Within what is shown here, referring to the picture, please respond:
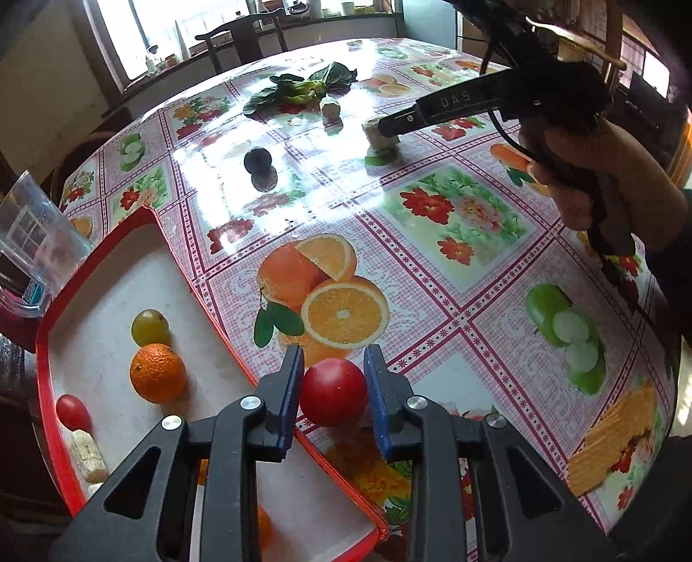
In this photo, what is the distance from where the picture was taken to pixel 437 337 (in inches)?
5.31

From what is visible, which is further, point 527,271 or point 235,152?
point 235,152

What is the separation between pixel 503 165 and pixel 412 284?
0.173m

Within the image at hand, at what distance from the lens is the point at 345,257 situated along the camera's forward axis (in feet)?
0.558

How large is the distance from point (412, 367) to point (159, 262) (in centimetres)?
20.9

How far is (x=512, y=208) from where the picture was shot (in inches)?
6.87

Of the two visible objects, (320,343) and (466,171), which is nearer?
(320,343)

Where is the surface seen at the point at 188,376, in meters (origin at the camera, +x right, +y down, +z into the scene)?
(-0.089, 0.057, 0.140)

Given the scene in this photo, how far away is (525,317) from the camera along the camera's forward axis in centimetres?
13.1

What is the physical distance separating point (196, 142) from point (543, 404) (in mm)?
437

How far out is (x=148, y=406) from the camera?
0.132 metres

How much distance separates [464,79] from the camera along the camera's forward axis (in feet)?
1.032

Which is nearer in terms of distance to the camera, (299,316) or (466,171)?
(299,316)

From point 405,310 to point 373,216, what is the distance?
0.075 m

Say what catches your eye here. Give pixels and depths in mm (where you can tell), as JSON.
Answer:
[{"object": "green-yellow round fruit", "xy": [150, 327], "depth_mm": 140}, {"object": "red round fruit", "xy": [332, 392], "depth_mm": 106}, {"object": "small red fruit", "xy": [73, 411]}, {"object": "red tray", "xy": [48, 388]}, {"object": "flowered tablecloth", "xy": [432, 267], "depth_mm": 157}]

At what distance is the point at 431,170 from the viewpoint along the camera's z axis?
20.6cm

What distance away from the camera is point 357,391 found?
0.110m

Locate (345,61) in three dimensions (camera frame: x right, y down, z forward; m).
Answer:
(0.023, -0.402, 0.357)
